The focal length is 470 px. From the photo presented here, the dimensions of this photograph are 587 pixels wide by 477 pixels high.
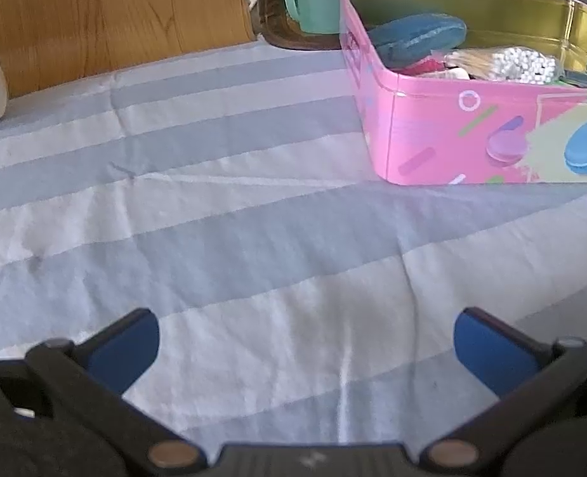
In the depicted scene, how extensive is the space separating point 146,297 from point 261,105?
216 millimetres

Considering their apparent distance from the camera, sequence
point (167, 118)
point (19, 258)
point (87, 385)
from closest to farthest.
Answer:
point (87, 385) < point (19, 258) < point (167, 118)

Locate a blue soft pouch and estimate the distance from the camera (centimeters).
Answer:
(419,37), 43.6 centimeters

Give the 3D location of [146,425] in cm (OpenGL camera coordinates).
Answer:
(-2.4, -3.0, -6.9)

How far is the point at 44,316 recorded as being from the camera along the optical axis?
0.722 ft

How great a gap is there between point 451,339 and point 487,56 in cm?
24.5

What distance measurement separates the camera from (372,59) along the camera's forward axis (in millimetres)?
278

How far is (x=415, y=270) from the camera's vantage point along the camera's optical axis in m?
0.240

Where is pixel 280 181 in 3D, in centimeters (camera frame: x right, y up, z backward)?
(-0.8, 3.6, -29.9)

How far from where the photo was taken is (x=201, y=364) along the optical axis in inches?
7.95

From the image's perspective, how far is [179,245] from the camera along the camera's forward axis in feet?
0.847

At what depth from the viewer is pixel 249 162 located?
1.043 ft

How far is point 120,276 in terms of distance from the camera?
0.792ft

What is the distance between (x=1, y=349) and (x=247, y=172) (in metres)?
0.188

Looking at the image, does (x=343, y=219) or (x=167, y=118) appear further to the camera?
(x=167, y=118)

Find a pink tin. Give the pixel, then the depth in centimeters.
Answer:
(543, 129), 26.1 centimeters

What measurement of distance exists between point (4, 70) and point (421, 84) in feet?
1.659

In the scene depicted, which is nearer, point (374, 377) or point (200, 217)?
point (374, 377)

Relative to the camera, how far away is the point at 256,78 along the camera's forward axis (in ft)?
1.429
